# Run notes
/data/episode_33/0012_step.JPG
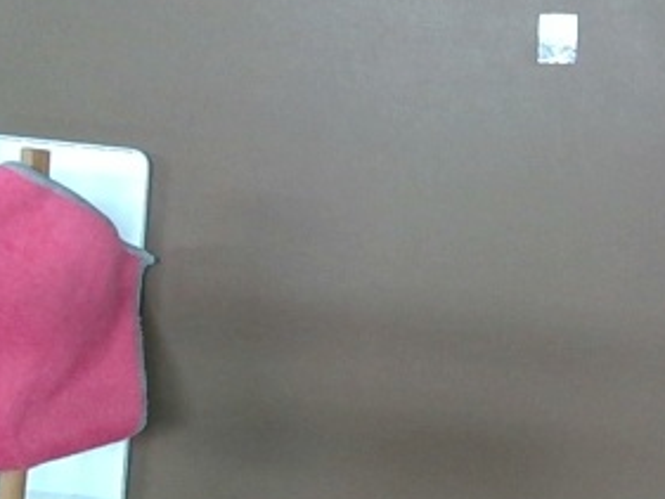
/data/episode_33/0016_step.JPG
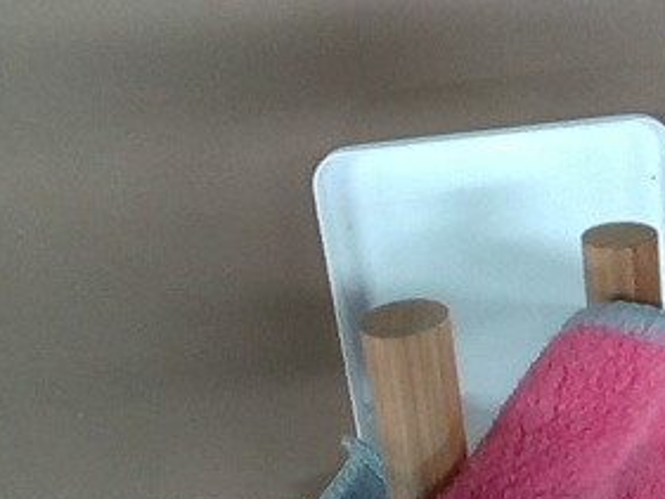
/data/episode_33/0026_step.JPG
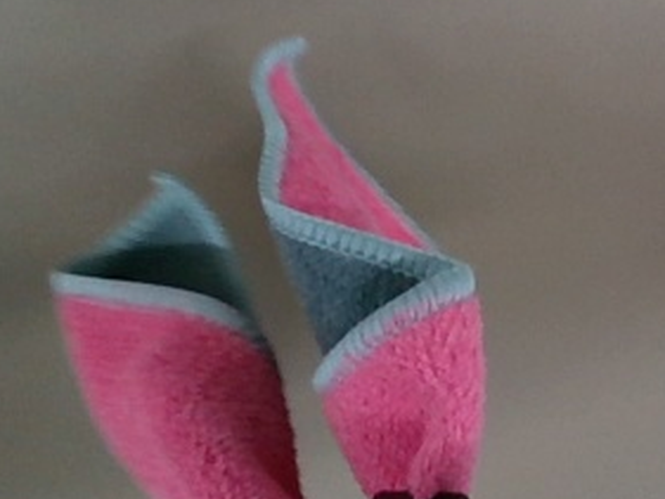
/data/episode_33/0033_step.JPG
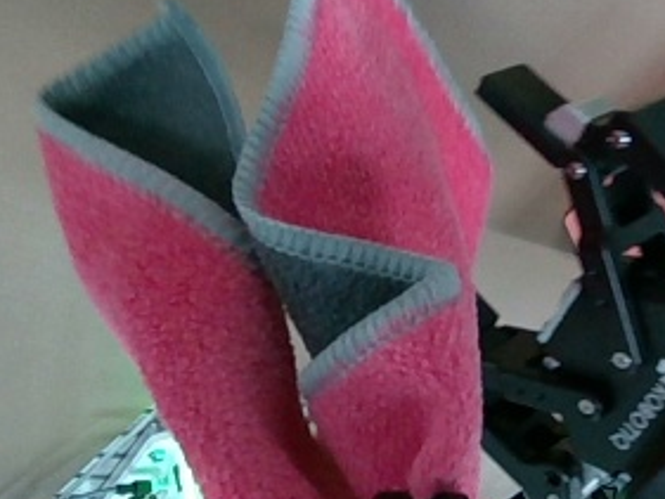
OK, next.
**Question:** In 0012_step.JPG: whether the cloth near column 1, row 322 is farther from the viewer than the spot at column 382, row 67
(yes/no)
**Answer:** no

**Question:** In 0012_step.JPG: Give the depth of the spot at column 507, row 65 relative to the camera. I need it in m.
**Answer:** It's about 0.562 m away.

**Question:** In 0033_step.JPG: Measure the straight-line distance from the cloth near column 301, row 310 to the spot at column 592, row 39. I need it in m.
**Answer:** Around 0.598 m.

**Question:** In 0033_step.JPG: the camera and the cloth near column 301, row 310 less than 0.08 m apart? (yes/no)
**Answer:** no

